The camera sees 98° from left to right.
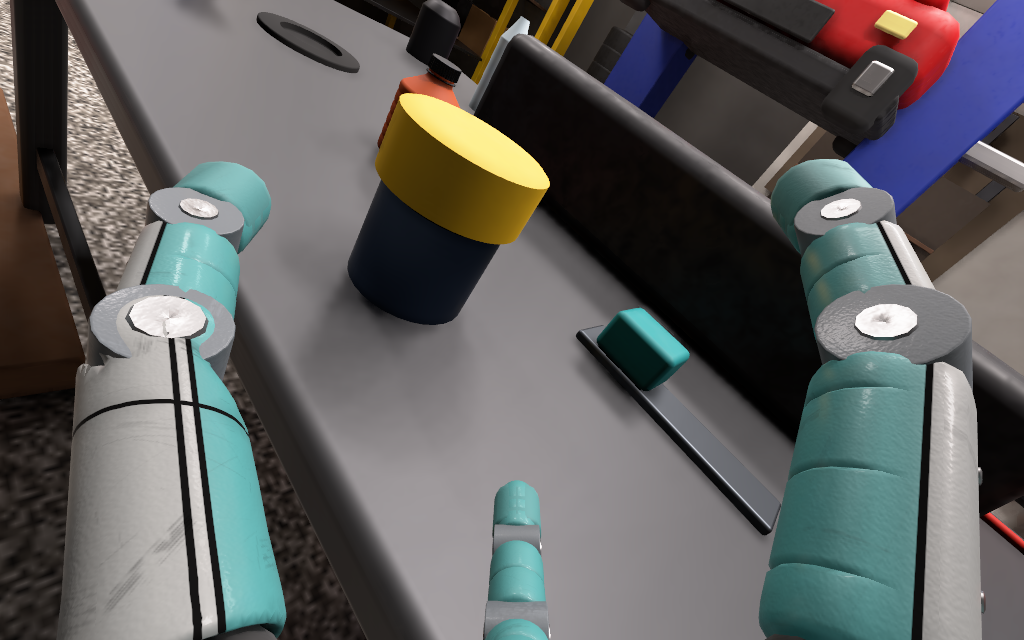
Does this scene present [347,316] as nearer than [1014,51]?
Yes

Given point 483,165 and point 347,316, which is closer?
point 483,165

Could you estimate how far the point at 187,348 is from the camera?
6.5 centimetres

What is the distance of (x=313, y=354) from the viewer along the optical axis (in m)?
0.294

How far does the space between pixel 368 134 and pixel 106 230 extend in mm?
1226

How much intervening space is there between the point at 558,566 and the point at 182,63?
648 millimetres

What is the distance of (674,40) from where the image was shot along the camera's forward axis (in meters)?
3.551

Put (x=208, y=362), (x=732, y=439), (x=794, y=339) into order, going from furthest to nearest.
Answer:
(x=794, y=339), (x=732, y=439), (x=208, y=362)

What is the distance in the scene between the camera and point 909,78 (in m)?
2.134

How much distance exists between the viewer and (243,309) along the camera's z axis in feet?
0.974

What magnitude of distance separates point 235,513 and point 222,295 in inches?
1.66

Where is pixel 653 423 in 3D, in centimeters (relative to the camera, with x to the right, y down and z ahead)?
(14.4, 10.5, 45.3)

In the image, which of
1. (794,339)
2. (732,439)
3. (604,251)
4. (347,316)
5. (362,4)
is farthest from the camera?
(362,4)

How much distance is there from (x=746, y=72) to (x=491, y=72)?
2.804m

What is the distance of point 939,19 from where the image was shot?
2088 mm

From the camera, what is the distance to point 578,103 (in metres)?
0.756

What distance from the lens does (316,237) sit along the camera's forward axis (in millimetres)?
393

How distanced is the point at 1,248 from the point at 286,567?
0.985 m

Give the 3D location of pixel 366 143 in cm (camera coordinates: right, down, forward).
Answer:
(-20.2, -24.5, 61.7)

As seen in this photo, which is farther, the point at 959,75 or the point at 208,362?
the point at 959,75

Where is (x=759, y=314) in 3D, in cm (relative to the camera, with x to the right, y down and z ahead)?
(34.3, -0.8, 61.7)

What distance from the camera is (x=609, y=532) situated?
0.312 metres

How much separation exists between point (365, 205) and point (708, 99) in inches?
211.01
